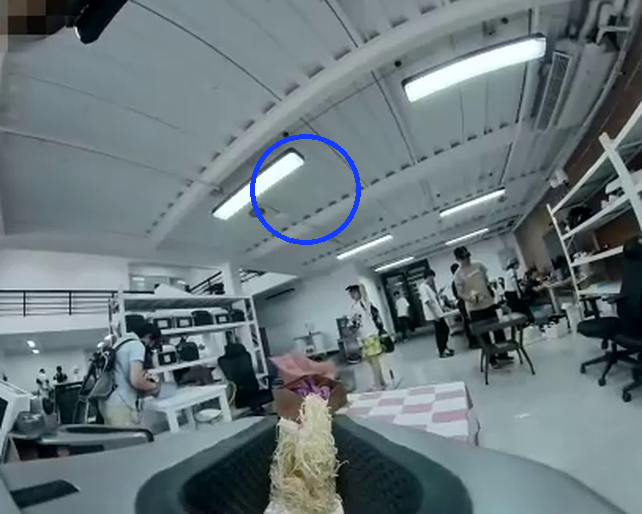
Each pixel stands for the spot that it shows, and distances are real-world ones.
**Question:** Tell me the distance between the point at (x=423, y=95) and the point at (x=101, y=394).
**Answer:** 3.2 m

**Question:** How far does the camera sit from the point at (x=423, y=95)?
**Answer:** 1.6 m

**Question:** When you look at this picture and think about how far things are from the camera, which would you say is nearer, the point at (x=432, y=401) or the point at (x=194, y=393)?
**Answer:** the point at (x=432, y=401)

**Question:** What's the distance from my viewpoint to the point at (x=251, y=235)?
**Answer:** 4.1 m

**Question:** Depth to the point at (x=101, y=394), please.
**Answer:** 1.1 m

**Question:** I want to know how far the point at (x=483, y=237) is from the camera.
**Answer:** 5.0 m

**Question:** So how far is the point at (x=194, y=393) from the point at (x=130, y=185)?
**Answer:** 2.2 m

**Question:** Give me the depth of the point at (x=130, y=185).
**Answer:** 2.1 m

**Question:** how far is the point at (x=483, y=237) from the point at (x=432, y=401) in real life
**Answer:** 5.7 m

